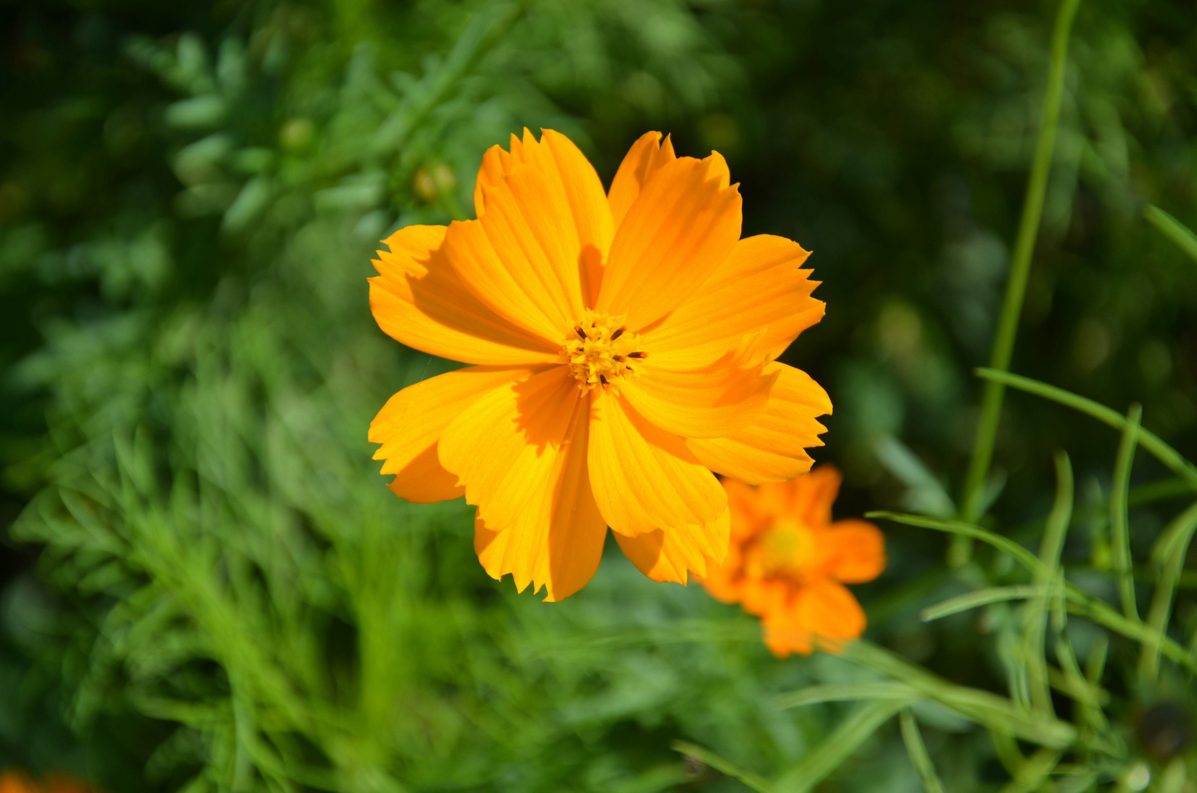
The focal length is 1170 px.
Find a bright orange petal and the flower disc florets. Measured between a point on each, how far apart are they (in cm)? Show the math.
Bright orange petal: pixel (536, 237), depth ≈ 15.2 cm
Flower disc florets: pixel (601, 351), depth ≈ 15.9 cm
Offset in the image plane ≈ 1.7 cm
Depth offset = 15.9 − 15.2 = 0.7 cm
Straight-line distance = √(offset in the image plane² + depth offset²) = √(1.7² + 0.7²) = 1.8 cm
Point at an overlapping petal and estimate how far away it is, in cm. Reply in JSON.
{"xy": [551, 521], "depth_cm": 15.3}
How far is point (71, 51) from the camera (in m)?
0.231
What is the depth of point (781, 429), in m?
0.149
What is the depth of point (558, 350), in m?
0.162
